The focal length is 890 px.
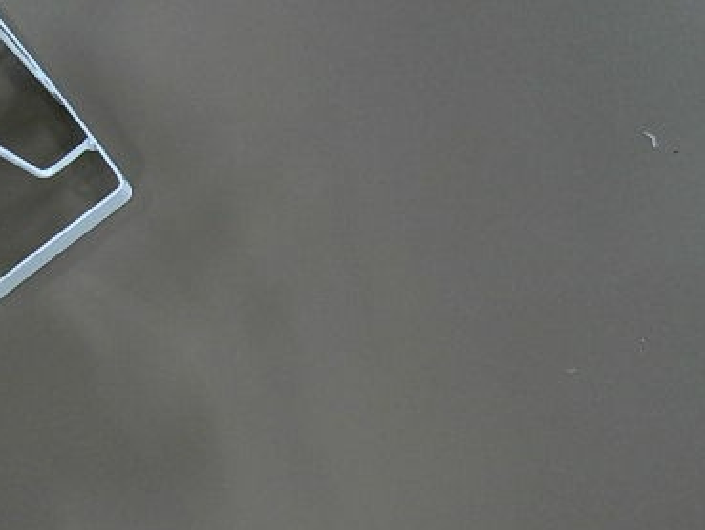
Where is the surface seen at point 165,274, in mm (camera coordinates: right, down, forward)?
(-82, 4, 386)

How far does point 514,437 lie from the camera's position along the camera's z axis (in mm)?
365

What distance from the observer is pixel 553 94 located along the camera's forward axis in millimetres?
397

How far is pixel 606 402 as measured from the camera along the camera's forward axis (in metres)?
0.367

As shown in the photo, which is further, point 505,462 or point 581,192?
point 581,192

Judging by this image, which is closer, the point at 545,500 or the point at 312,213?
the point at 545,500

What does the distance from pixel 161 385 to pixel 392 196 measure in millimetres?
129

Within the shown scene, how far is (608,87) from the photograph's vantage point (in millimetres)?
397

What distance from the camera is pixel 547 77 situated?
399mm

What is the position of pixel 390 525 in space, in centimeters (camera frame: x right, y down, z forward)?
(1.6, 10.6, 35.9)

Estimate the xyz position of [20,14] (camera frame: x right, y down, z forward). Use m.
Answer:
(-0.155, -0.116, 0.417)

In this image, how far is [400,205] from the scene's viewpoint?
38.9 cm

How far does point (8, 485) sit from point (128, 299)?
95mm

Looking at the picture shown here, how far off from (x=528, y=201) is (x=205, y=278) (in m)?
0.142

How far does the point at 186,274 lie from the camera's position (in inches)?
15.19

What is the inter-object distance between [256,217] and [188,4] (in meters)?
0.106

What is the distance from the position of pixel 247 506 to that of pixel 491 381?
11.4 cm

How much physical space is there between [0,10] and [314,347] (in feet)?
0.713

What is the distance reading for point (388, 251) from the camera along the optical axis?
0.384 m

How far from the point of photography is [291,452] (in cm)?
36.7
